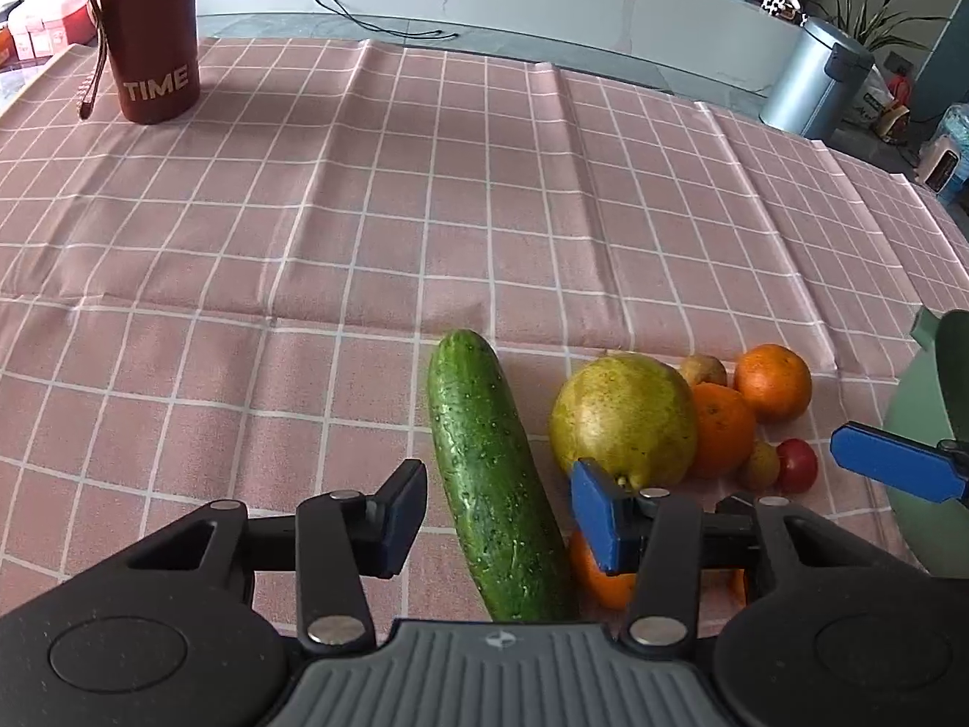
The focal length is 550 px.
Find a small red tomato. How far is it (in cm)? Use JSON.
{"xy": [798, 465], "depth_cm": 25.0}
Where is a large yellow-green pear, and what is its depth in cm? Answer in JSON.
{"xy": [625, 419], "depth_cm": 20.2}
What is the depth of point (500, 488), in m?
0.20
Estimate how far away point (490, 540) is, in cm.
19.2
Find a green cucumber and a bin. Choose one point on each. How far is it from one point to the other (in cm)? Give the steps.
Green cucumber: at (492, 481), depth ≈ 20.4 cm
Bin: at (820, 78), depth ≈ 127.2 cm
Offset across the image ≈ 125.4 cm
Depth offset = 127.2 − 20.4 = 106.8 cm
Straight-line distance = √(offset across the image² + depth offset²) = √(125.4² + 106.8²) = 164.7 cm
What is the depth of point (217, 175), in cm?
32.0
